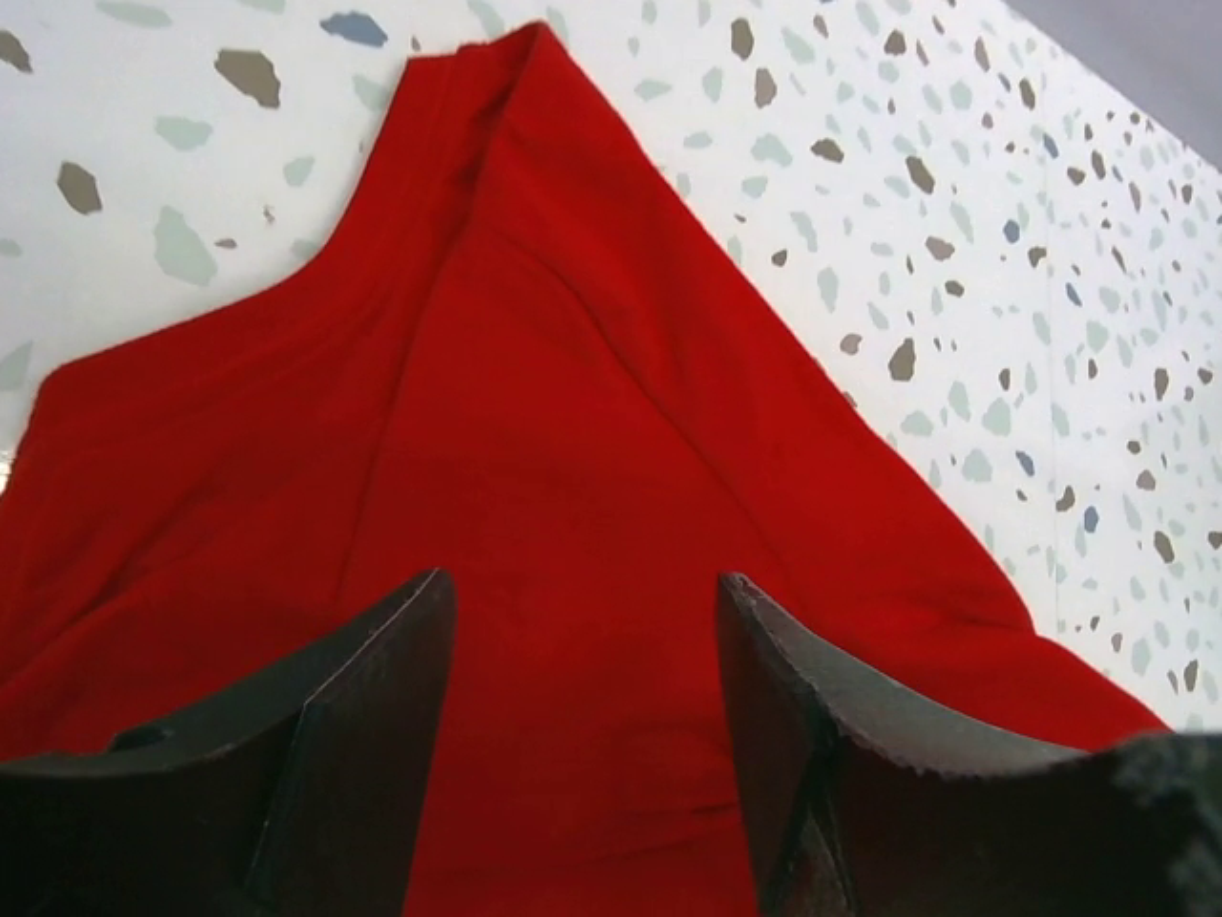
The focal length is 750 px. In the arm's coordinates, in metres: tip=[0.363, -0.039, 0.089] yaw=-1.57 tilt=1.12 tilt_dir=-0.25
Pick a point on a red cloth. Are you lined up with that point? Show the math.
Red cloth: at (520, 383)
Where the gripper would land if lowered straight down: (471, 600)
Offset right in the picture ≈ 0.012 m
Offset up in the picture ≈ 0.067 m
Picture right, in the arm's axes = (cos(yaw), sin(yaw)) = (cos(-1.57), sin(-1.57)) = (0.001, -1.000)
Picture up, in the arm's axes = (-sin(yaw), cos(yaw)) = (1.000, 0.001)
Move = offset right × picture right + offset up × picture up = 0.012 × (0.001, -1.000) + 0.067 × (1.000, 0.001) = (0.067, -0.012) m
Goal = tip + move = (0.363, -0.039) + (0.067, -0.012) = (0.430, -0.051) m
Length of the move = √(0.067² + (-0.012)²) = 0.068 m
Lined up (within 0.02 m)? 0.068 ≥ 0.02, so no
